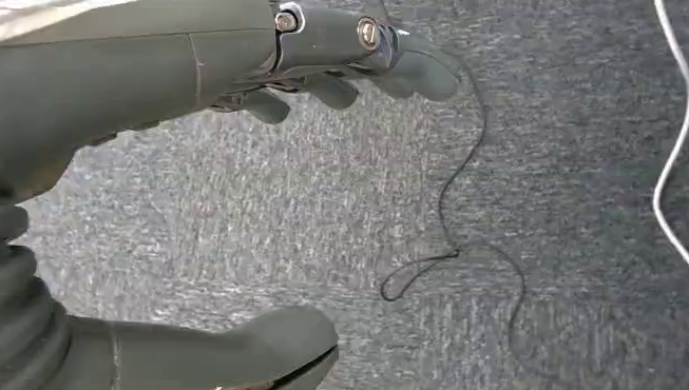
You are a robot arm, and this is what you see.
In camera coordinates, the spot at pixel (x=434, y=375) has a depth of 666 mm.
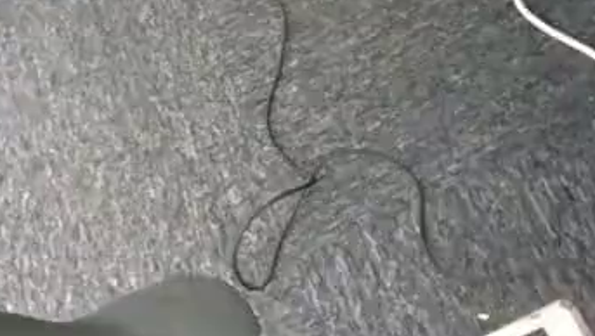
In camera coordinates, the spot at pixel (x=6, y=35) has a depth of 1069 mm.
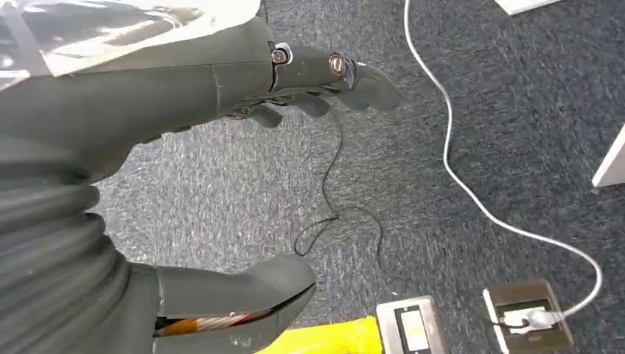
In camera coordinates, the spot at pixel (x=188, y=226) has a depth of 909 mm.
